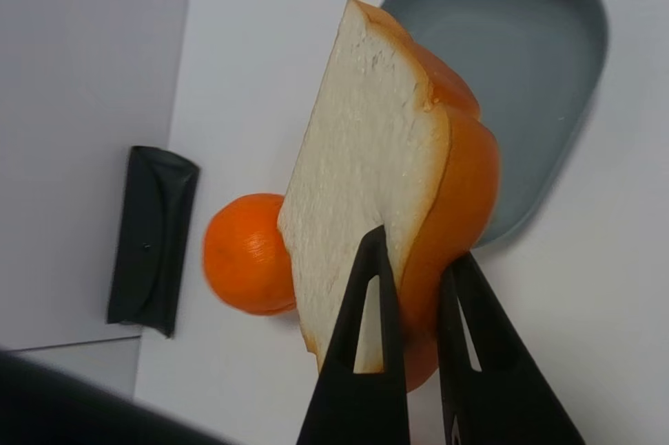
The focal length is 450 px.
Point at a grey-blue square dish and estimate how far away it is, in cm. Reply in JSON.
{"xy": [539, 82], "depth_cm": 21.2}
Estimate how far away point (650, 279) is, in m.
0.182
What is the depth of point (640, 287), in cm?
18.4
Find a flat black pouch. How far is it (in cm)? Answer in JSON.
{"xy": [150, 241], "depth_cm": 40.7}
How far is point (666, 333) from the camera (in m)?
0.177
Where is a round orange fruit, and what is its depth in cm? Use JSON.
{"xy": [243, 255], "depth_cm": 24.0}
